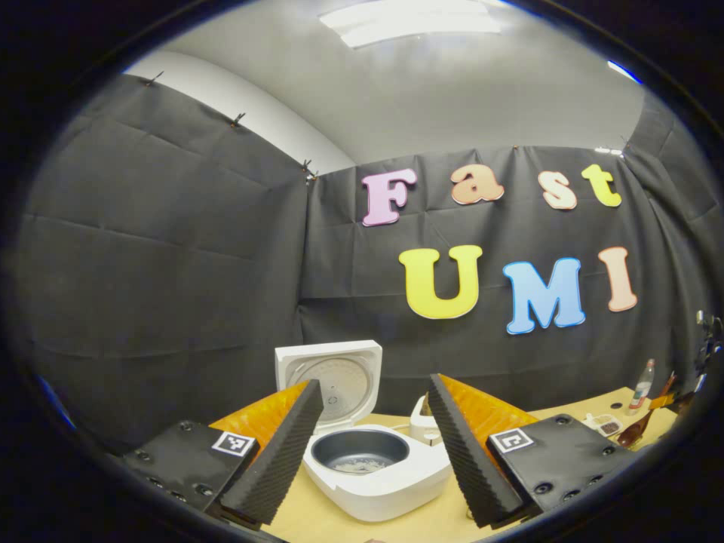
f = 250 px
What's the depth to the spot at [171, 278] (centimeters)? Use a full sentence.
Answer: Relative to the camera, the spot at [171, 278] sits at a depth of 62.6 centimeters.
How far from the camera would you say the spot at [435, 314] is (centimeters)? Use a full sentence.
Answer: Along the camera's viewing axis, the spot at [435, 314] is 90.8 centimeters out.
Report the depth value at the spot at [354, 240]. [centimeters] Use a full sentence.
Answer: The spot at [354, 240] lies at roughly 119.0 centimeters from the camera.
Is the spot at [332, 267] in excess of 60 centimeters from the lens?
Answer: yep
